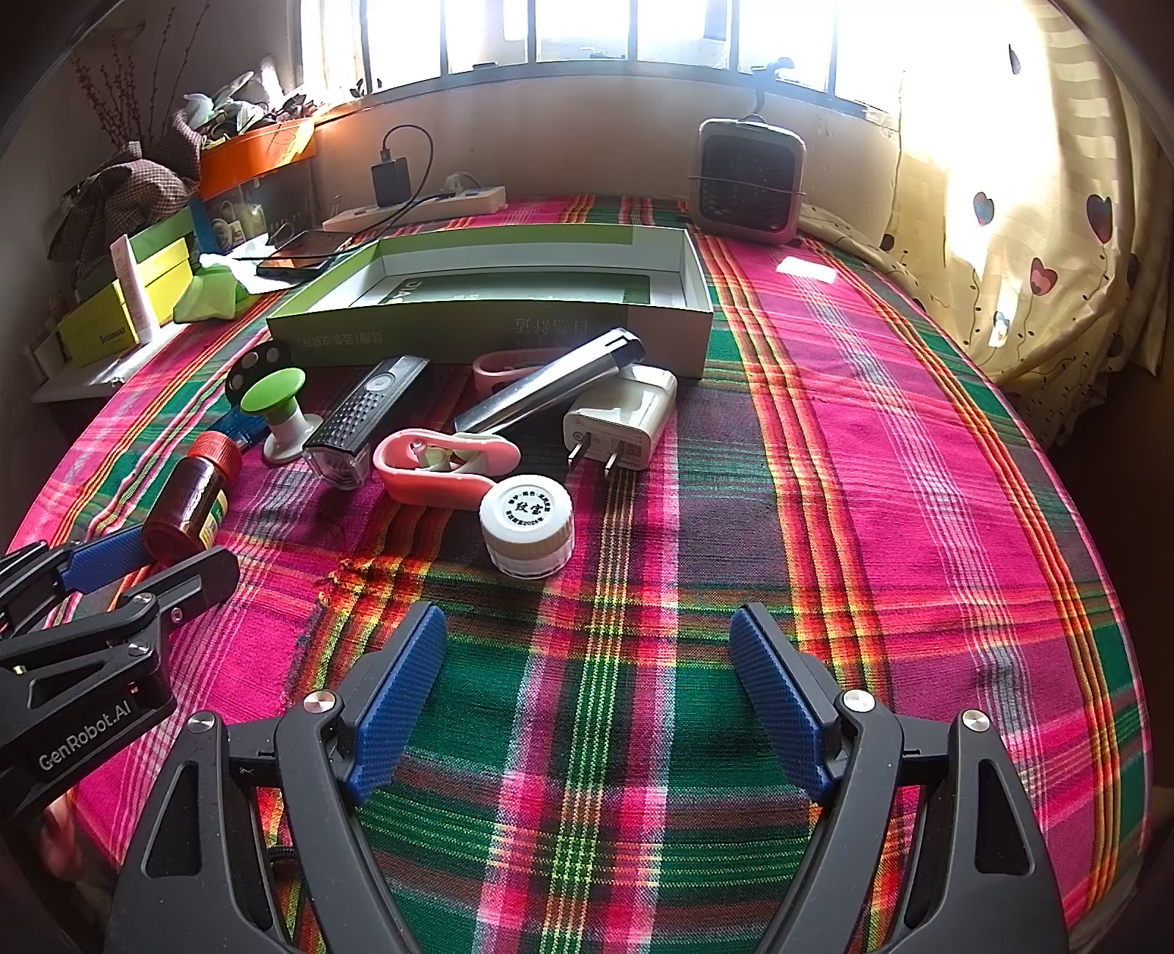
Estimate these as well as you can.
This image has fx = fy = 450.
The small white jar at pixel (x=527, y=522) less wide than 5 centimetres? yes
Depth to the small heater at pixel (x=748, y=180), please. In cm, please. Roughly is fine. 35 centimetres
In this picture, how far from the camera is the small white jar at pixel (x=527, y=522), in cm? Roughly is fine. 13 centimetres
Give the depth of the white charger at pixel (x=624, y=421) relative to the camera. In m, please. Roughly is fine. 0.15 metres
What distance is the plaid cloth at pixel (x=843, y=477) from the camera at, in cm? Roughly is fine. 16 centimetres
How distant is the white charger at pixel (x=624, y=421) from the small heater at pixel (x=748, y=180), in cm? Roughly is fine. 38 centimetres
